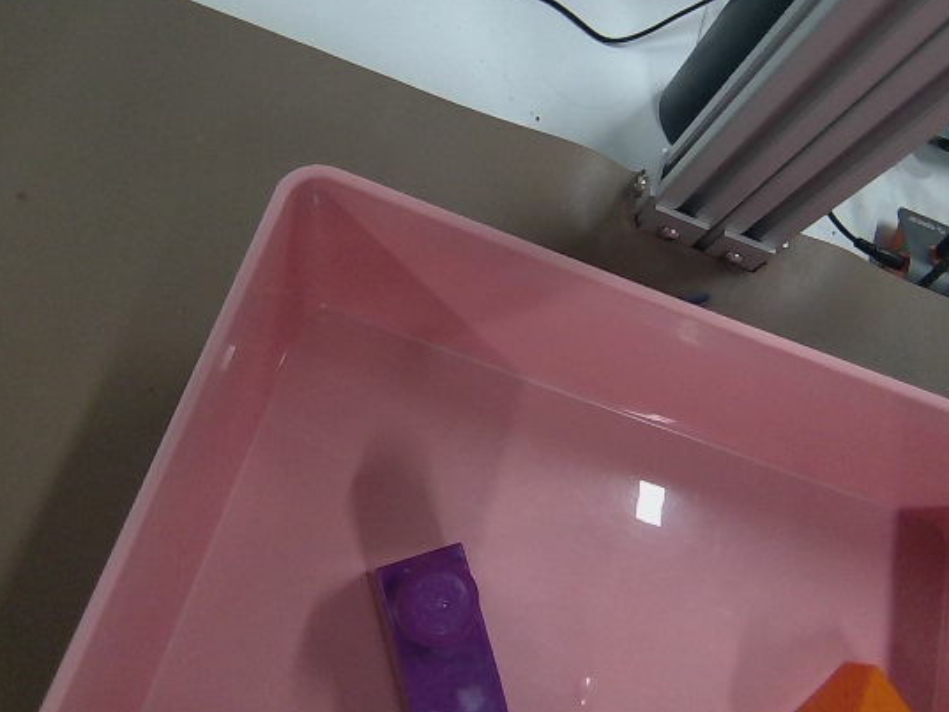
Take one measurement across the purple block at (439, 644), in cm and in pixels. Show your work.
Physical span ~ 3.2 cm
Edge pixels: (393, 656), (487, 632)
Span in the image = sqrt((487 - 393)**2 + (656 - 632)**2) = 97 px
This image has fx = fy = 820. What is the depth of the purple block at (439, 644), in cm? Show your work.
Distance = focal length * physical span / span in the image = 820 * 3.2 / 97 = 27.1 cm
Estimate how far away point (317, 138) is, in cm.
36.9
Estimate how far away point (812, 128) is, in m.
0.293
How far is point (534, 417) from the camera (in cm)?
34.6
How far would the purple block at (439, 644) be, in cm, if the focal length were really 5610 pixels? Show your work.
Distance = focal length * physical span / span in the image = 5610 * 3.2 / 97 = 185.1 cm
